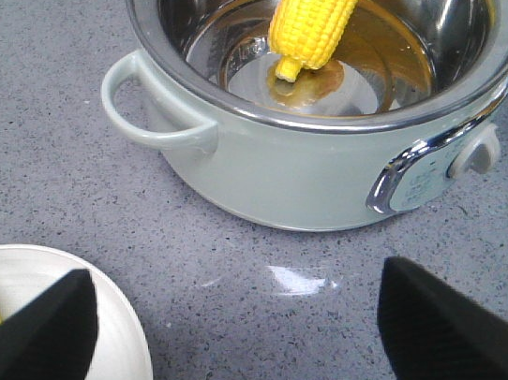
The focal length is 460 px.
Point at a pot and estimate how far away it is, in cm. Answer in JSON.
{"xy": [344, 149], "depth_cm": 23.6}
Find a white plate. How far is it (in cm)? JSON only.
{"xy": [13, 273], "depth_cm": 30.9}
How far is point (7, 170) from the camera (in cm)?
37.1
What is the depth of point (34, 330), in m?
0.09
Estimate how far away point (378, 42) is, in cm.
37.9
